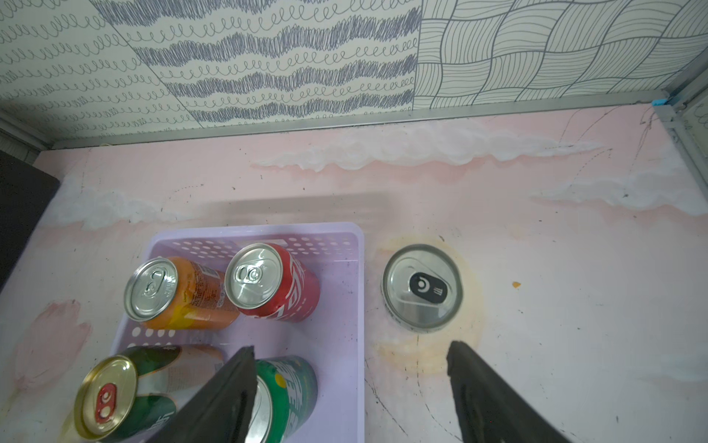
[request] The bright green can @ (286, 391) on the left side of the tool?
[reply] yes
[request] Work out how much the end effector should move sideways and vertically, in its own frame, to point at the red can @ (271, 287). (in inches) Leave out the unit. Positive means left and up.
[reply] 2.8, -2.3
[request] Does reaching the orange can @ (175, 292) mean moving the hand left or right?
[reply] left
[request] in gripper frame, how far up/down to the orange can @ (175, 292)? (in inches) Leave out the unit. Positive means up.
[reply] -2.8
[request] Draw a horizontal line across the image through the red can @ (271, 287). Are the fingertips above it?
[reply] no
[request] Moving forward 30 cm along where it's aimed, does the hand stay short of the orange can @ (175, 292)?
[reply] no
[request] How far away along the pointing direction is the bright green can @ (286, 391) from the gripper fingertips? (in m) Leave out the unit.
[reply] 0.055
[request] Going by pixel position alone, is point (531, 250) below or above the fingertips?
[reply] above
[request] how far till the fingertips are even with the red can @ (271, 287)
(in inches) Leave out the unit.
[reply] 4.1
